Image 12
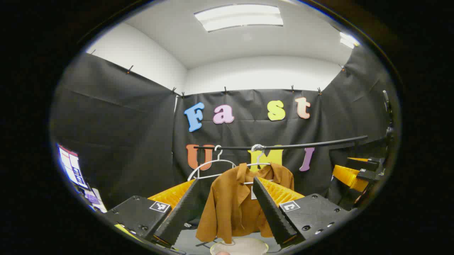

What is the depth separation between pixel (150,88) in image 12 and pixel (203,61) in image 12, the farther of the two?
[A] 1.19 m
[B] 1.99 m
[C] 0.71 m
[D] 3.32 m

[A]

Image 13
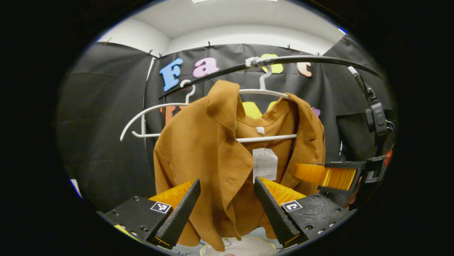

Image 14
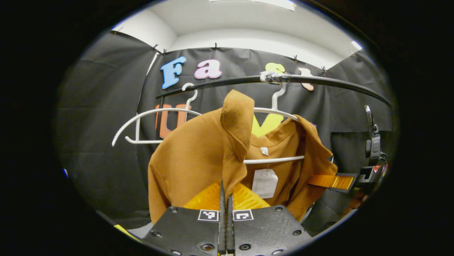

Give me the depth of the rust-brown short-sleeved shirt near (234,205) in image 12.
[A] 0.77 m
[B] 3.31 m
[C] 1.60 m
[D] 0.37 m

[D]

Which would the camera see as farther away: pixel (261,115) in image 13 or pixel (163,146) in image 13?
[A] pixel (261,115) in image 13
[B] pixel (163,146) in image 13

[A]

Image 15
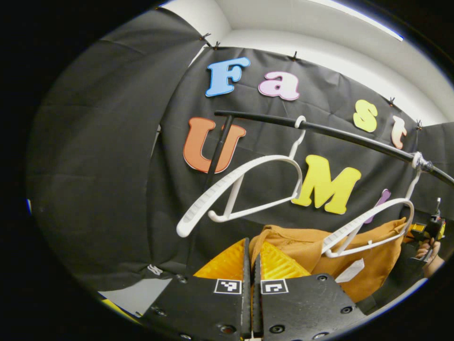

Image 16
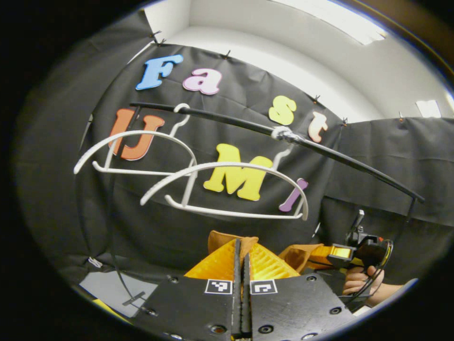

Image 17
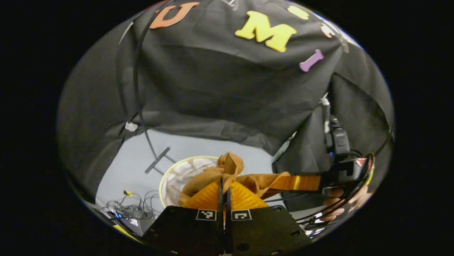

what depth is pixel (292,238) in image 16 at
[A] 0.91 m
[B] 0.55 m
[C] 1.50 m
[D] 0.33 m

[A]

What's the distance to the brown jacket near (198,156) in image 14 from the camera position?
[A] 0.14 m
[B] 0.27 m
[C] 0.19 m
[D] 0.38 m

[A]

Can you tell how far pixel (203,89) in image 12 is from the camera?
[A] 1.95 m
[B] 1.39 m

[A]

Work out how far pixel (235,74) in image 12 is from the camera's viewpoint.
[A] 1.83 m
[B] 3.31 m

[A]

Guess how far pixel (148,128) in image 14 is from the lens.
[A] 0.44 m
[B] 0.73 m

[B]

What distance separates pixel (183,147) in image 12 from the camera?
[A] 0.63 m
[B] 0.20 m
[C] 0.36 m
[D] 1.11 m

[D]

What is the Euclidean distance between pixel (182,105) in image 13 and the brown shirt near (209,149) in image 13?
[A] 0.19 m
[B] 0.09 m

[A]

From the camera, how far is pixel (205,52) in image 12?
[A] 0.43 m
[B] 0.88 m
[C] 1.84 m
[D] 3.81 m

[C]

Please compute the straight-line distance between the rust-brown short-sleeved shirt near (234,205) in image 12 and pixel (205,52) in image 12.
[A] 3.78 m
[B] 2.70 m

[B]

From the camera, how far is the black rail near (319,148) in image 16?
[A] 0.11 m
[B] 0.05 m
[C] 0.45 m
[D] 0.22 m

[D]

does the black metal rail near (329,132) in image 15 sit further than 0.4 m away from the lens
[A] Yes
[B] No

[B]

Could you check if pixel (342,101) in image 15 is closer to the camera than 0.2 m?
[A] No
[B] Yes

[A]

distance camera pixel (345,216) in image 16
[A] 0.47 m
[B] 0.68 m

[B]

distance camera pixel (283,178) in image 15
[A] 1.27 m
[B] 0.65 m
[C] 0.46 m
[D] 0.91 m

[B]

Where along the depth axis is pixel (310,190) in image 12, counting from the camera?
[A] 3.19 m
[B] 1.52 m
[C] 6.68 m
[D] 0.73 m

[D]

